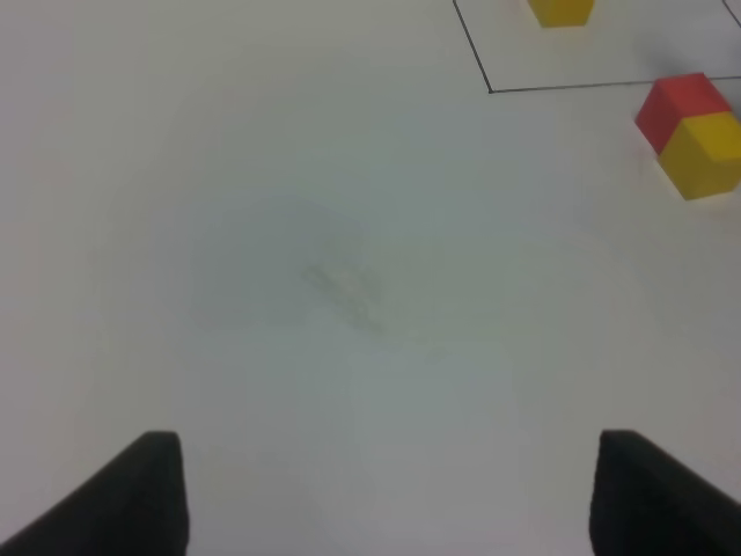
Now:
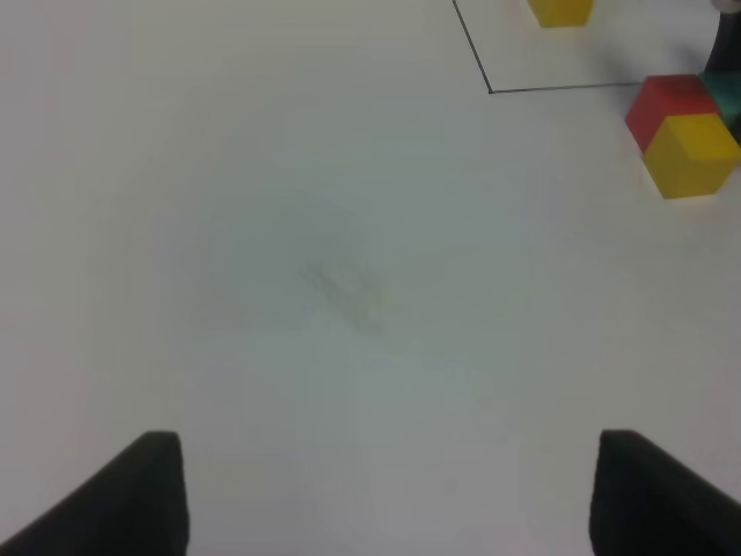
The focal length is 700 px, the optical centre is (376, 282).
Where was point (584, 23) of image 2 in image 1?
[584, 22]
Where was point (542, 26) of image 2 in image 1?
[543, 25]
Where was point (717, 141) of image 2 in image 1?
[731, 139]
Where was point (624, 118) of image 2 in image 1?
[635, 119]
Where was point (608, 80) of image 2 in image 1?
[615, 79]
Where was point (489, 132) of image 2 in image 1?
[494, 135]
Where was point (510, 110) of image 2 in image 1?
[515, 112]
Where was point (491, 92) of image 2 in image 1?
[491, 91]
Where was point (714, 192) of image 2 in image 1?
[730, 192]
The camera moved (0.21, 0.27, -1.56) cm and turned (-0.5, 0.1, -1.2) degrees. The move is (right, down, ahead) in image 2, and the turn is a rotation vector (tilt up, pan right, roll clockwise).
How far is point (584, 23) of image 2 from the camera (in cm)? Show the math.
Same point in image 1: (584, 22)
Lens distortion: small
Without the rotation = (584, 22) rotated by (0.5, -0.1, 1.2) degrees = (589, 20)
Parallax in x = 589 − 584 = 5 px, too small to triangulate
Depth ≈ 52.2 cm
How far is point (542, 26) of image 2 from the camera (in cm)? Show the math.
Same point in image 1: (543, 25)
Lens distortion: small
Without the rotation = (543, 25) rotated by (0.5, -0.1, 1.2) degrees = (548, 22)
Parallax in x = 548 − 542 = 6 px, too small to triangulate
Depth ≈ 51.8 cm
